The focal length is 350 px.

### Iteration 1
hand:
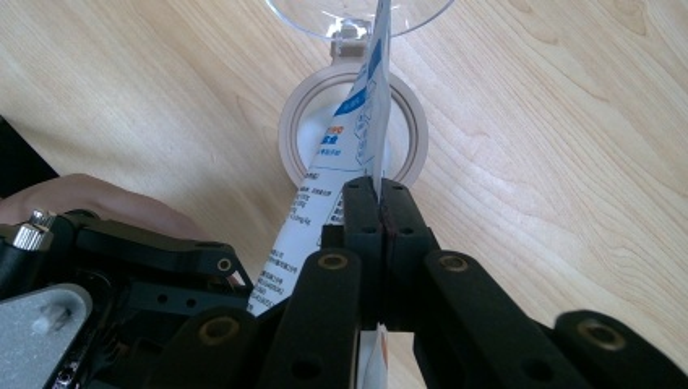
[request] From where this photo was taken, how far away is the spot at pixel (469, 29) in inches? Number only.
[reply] 11.1

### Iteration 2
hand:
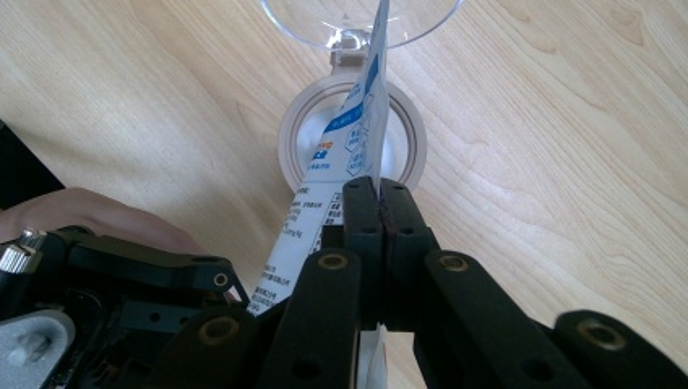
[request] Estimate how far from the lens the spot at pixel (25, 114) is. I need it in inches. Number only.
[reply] 10.4
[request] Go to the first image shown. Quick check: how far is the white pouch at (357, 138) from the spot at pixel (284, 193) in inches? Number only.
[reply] 5.6
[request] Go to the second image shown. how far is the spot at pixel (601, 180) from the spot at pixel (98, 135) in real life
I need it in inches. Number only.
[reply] 15.9

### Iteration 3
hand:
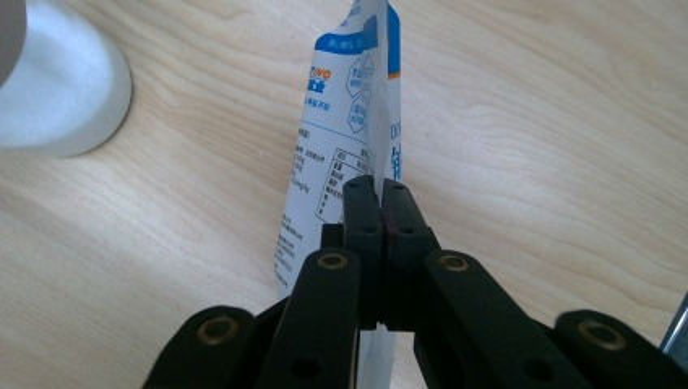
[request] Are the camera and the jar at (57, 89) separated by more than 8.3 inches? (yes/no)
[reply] No

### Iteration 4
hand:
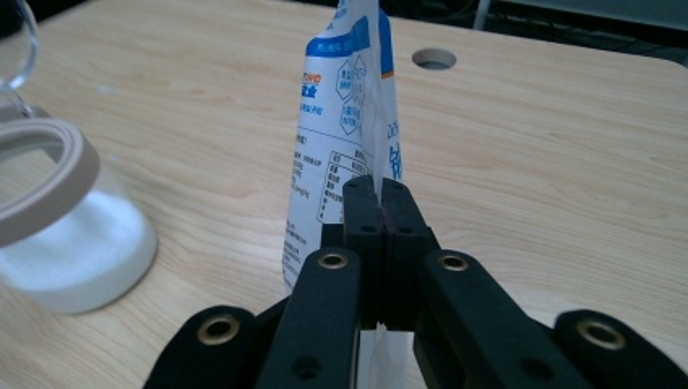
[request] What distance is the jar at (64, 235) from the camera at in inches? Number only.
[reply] 7.0

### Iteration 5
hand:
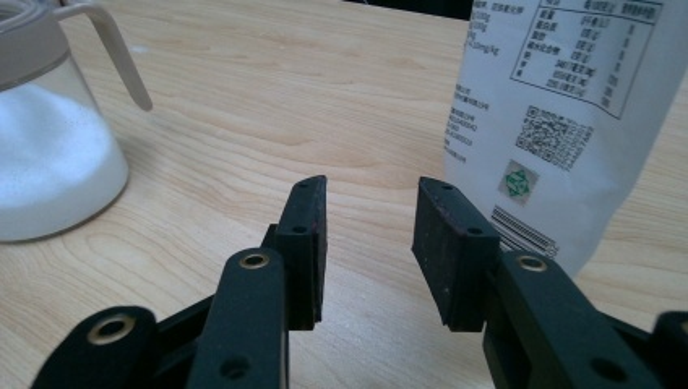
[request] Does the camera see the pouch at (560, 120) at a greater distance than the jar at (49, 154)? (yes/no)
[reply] No
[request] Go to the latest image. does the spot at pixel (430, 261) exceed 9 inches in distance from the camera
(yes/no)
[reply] No
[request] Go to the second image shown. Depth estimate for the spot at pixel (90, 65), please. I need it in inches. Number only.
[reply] 10.5
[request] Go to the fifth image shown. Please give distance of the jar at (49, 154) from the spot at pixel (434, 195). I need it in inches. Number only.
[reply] 6.7
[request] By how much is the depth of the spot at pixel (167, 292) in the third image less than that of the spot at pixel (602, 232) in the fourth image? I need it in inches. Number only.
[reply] 1.4
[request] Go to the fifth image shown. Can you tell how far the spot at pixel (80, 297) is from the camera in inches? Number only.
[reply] 6.0
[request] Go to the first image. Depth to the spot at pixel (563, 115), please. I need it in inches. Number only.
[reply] 11.3
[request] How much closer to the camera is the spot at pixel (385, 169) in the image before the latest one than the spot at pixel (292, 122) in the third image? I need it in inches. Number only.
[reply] 3.5
